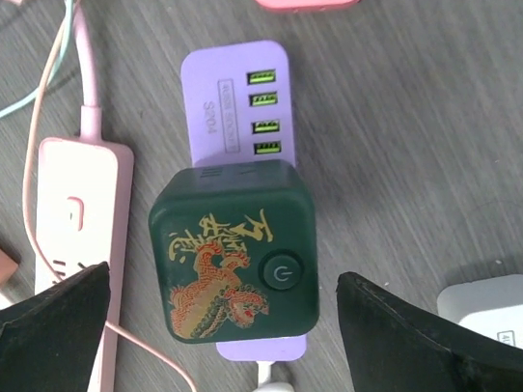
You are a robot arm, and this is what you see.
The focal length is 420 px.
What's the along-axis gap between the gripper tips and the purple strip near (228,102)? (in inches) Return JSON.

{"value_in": 3.2}

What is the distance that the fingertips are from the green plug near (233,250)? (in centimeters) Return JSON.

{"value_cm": 1.4}

